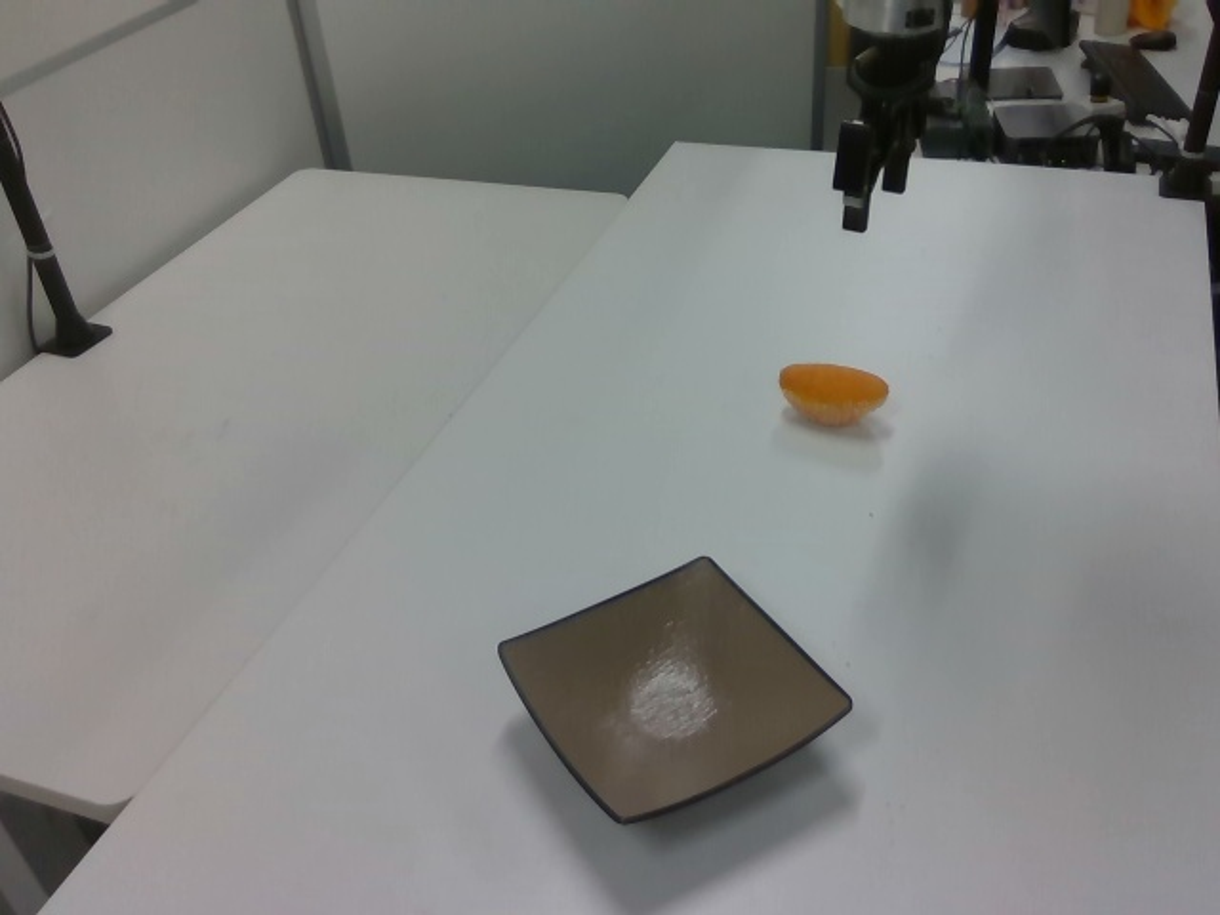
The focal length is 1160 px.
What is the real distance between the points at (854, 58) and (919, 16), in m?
0.067
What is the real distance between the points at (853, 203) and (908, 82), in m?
0.109
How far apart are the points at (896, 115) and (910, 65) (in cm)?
6.0
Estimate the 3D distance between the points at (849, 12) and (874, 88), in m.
0.064
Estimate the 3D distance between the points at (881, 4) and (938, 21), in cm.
5.0
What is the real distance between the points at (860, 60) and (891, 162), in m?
0.141
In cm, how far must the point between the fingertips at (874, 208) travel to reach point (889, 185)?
4.4
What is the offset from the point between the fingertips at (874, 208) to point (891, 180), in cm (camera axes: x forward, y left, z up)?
2.3, -2.1, 3.2
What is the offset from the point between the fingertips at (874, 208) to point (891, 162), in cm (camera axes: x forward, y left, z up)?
1.4, -1.9, 4.6
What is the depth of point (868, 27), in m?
0.939
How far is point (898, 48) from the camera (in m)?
0.946
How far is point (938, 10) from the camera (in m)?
0.926
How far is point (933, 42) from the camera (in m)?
0.955
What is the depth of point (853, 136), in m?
0.968
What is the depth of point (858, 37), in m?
0.971
